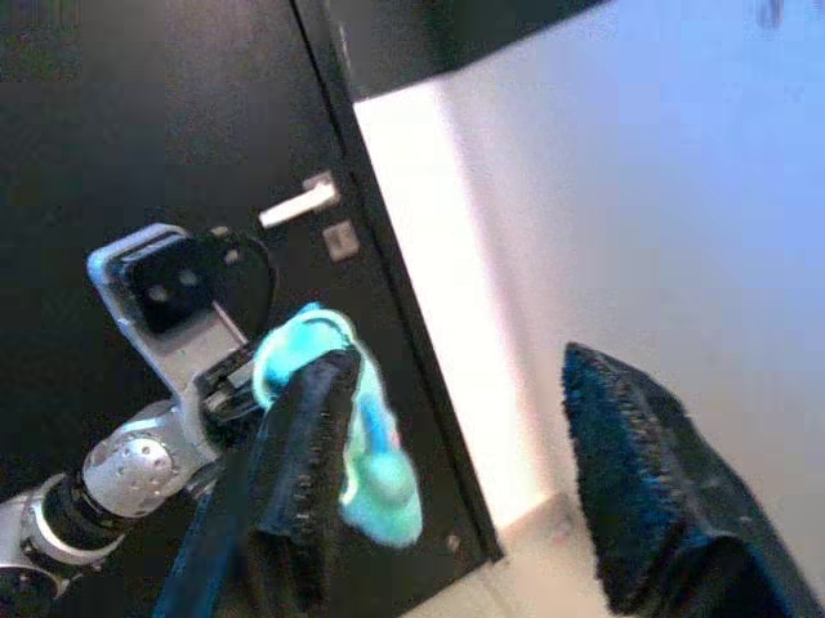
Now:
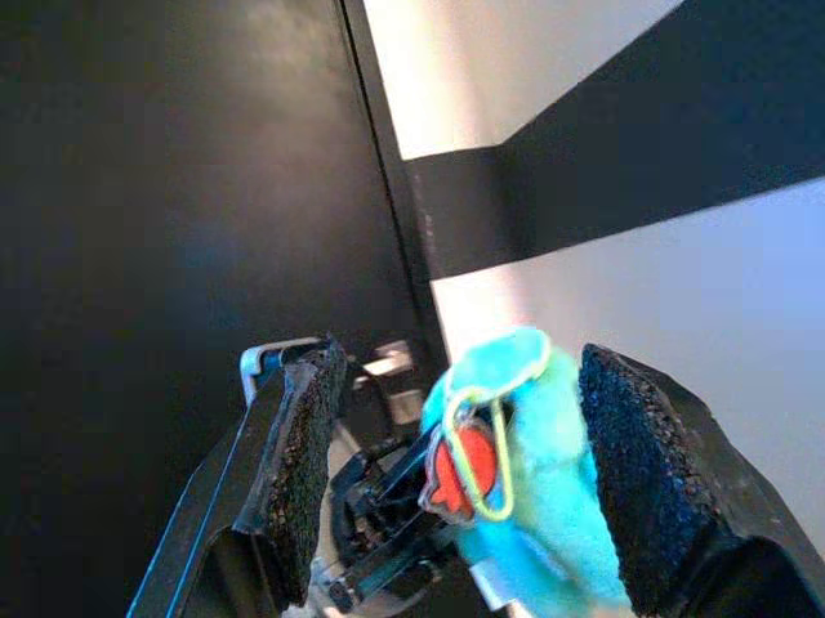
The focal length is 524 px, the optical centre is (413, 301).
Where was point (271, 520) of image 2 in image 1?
on the gripper
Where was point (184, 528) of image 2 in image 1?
on the gripper
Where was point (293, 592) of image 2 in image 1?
on the gripper
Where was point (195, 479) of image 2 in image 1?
on the gripper
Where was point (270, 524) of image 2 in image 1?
on the gripper
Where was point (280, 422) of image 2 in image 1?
on the gripper
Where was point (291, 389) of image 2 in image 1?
on the gripper
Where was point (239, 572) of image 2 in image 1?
on the gripper
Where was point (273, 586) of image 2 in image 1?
on the gripper
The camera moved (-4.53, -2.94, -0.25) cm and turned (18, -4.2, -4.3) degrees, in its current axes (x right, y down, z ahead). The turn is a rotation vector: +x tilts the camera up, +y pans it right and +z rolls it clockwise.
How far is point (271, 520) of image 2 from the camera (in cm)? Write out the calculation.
Match in image 1: it moves with the camera, so can't triangulate
Depth ≈ 7.1 cm
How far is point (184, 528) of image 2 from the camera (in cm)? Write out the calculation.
Match in image 1: it moves with the camera, so can't triangulate
Depth ≈ 6.8 cm
